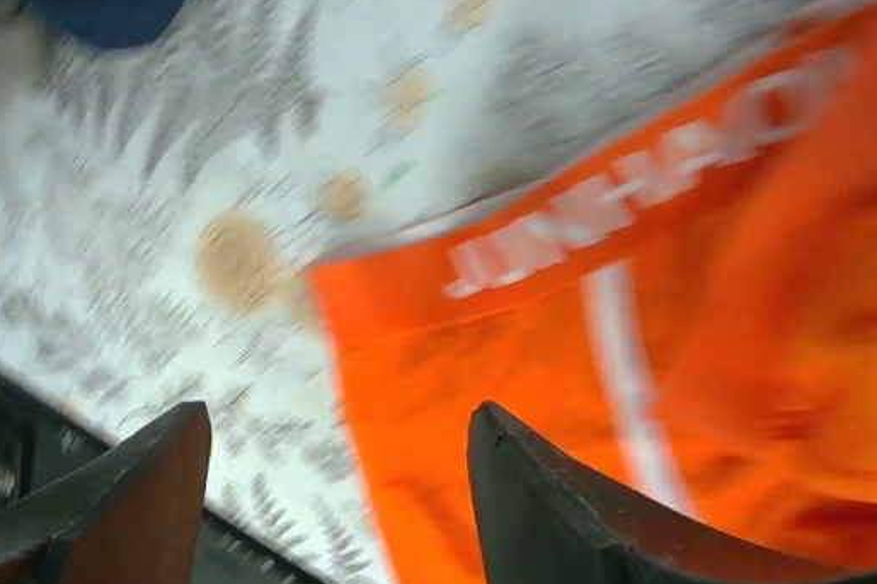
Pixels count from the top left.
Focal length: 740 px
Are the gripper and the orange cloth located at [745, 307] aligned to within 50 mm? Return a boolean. False
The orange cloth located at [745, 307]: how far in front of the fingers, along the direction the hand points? 4.0 cm
